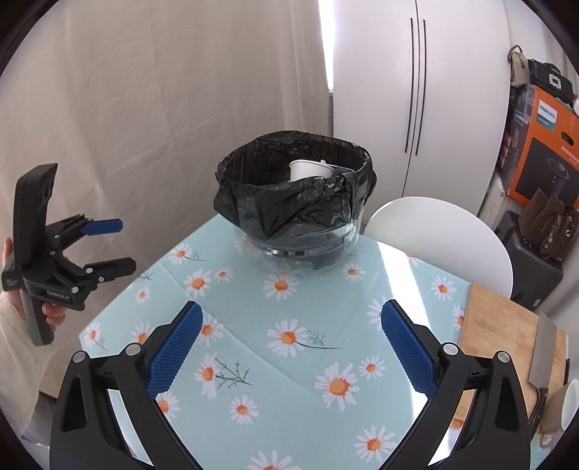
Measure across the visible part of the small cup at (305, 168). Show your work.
Physical span ≈ 6.6 cm
Edge pixels: (290, 170), (330, 166)
Apparent span = √((330 − 290)² + (170 − 166)²) = 40 px
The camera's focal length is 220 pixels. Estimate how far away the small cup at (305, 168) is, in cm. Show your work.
Distance = focal length × physical span ÷ apparent span = 220 × 6.6 ÷ 40 = 36.3 cm
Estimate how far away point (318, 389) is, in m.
0.249
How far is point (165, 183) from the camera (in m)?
0.599
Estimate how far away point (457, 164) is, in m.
0.888
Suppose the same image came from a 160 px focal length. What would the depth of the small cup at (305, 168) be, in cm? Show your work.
Distance = focal length × physical span ÷ apparent span = 160 × 6.6 ÷ 40 = 26.4 cm
